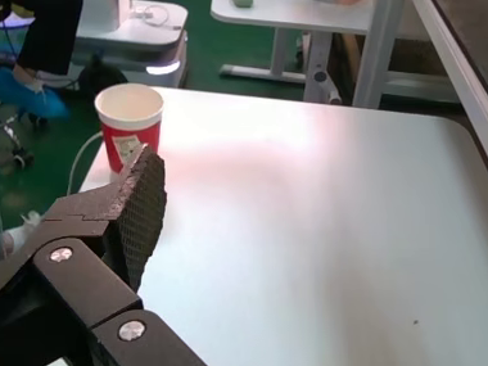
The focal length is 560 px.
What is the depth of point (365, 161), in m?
0.828
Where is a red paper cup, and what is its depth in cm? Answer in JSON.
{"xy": [130, 102], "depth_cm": 68.8}
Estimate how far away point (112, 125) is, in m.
0.663
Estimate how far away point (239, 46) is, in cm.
271.9
